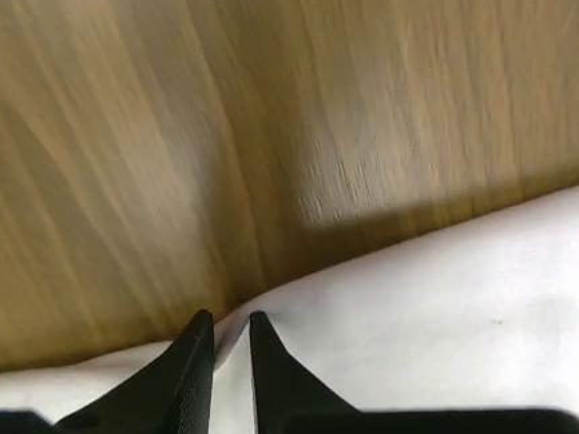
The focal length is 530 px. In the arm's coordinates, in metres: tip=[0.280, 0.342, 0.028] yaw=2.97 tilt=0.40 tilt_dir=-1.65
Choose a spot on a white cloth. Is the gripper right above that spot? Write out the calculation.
White cloth: pixel (539, 302)
Spot straight below the gripper: (232, 297)
Offset right in the image ≈ 0.092 m
Offset up in the image ≈ 0.001 m
Image right, in the arm's axes = (cos(yaw), sin(yaw)) = (cos(2.97), sin(2.97)) = (-0.985, 0.171)
Image up, in the arm's axes = (-sin(yaw), cos(yaw)) = (-0.171, -0.985)
Move = offset right × image right + offset up × image up = 0.092 × (-0.985, 0.171) + 0.001 × (-0.171, -0.985) = (-0.091, 0.015) m
New position = tip + move = (0.280, 0.342) + (-0.091, 0.015) = (0.189, 0.357) m
Distance to move = √((-0.091)² + 0.015²) = 0.092 m
Lined up (within 0.02 m)? 0.092 ≥ 0.02, so no
